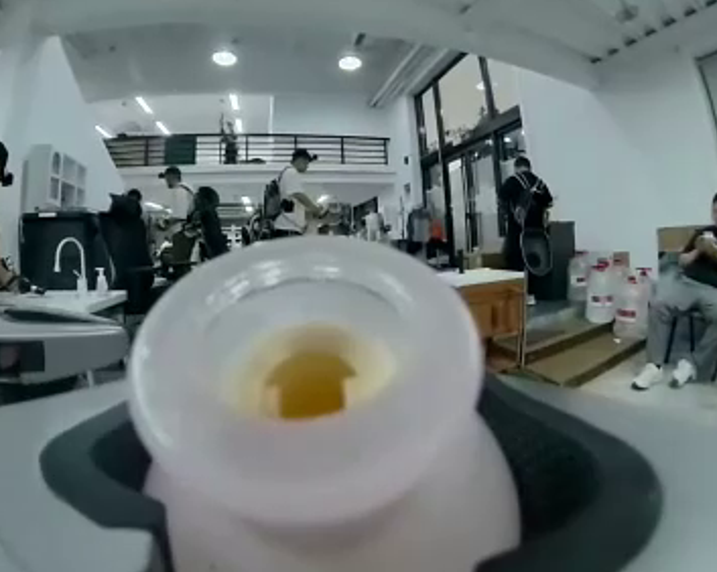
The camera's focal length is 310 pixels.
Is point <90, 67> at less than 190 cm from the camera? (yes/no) no
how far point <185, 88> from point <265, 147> about 2.777 m
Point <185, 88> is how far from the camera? about 6.219 m
